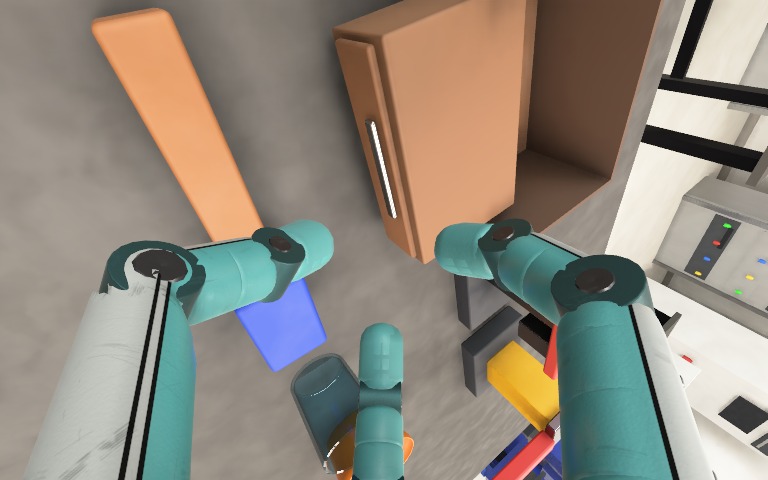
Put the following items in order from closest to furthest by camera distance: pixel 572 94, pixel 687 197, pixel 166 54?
pixel 166 54
pixel 572 94
pixel 687 197

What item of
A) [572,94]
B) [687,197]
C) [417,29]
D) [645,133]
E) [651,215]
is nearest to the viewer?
[417,29]

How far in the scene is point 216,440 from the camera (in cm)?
31.1

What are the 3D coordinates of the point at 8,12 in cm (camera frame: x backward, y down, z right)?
(-13.1, -8.5, -14.1)

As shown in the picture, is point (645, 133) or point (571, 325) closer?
point (571, 325)

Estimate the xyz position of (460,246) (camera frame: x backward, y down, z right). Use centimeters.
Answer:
(-11.7, 0.2, 2.6)

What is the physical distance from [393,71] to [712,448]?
217.44 inches

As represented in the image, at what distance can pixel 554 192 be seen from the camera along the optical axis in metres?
0.299

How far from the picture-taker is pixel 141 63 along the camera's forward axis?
5.44 inches

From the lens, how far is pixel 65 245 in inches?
6.97

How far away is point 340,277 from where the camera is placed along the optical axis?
0.984 ft

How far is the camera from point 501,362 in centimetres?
51.2

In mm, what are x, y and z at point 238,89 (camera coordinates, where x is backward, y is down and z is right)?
(-187, -80, -78)

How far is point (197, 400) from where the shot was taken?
10.88 inches

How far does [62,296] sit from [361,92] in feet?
0.635

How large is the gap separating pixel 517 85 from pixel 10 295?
0.980 ft

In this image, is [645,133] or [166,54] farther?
[645,133]

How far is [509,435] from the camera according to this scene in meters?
0.991

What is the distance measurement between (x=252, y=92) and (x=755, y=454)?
18.776 ft

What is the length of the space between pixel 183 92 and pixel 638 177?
3.164 meters

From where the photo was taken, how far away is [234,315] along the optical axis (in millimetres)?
257

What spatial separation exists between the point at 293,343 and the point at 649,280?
483.7cm

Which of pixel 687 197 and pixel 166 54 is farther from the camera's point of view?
pixel 687 197
